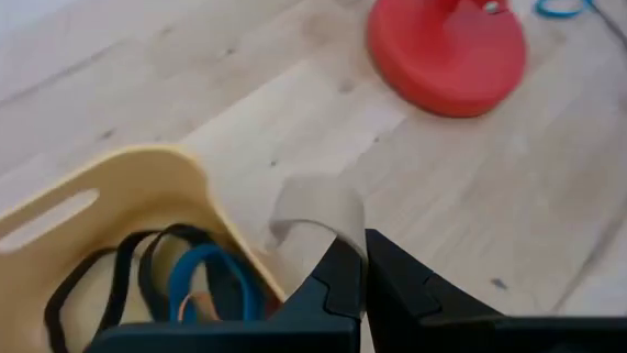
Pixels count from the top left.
How far from the camera would you say point (394, 40) is?
Answer: around 293 mm
How far away does point (457, 62) sit from the point where this was shot?
Answer: around 297 mm
From the camera's point of view, is point (31, 236) more than 400 mm away? (Y/N)
Answer: N
please estimate depth for point (144, 84)
Answer: around 262 mm
What's the z-distance of point (455, 116) from the camera?
Answer: around 304 mm
Distance of point (271, 166) from the lens?
Answer: around 262 mm
Find the distance between point (245, 201) and the camera.
Answer: around 250 mm
Distance of point (455, 116) relative to point (31, 236)?
Answer: around 302 mm
